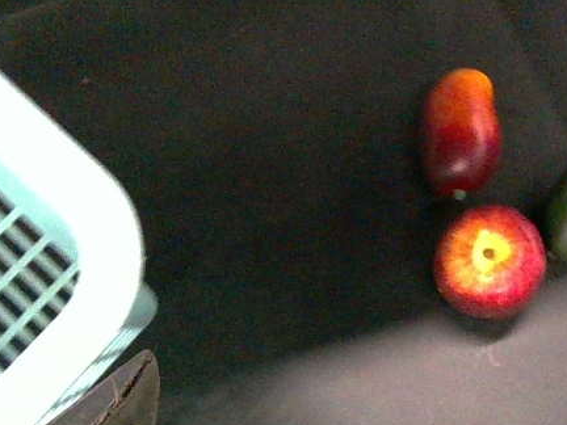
As for the surface at <117, 89> and the surface at <390, 127>, the farther away is the surface at <117, 89>.
The surface at <310, 228> and the surface at <449, 320> sit about 142 millimetres from each other.
Between the surface at <231, 274> and the surface at <530, 333>, the greater distance from the camera belongs to the surface at <231, 274>.
Depth comparison of the surface at <310, 228> and the surface at <449, 320>: the farther is the surface at <310, 228>.
From the lens, the surface at <348, 341> is about 402 millimetres away.
distance from the surface at <231, 274> to the surface at <348, 341> is roughly 117 millimetres
